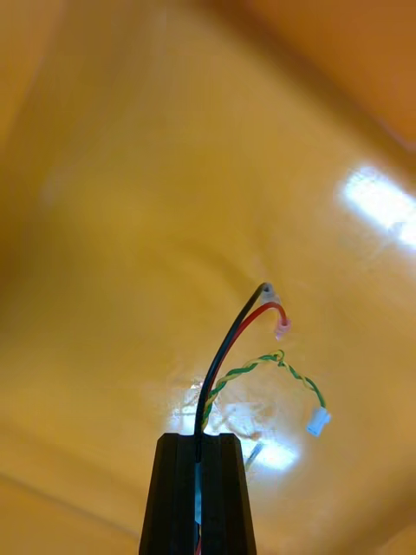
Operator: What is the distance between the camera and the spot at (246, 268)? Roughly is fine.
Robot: 153 mm
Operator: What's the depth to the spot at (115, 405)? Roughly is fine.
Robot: 183 mm
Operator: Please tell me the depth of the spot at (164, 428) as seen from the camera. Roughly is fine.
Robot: 188 mm
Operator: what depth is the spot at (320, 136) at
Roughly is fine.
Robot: 132 mm
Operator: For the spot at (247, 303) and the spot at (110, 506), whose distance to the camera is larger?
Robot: the spot at (110, 506)
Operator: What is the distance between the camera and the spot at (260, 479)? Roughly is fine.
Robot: 203 mm
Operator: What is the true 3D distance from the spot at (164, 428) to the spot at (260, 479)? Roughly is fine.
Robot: 68 mm
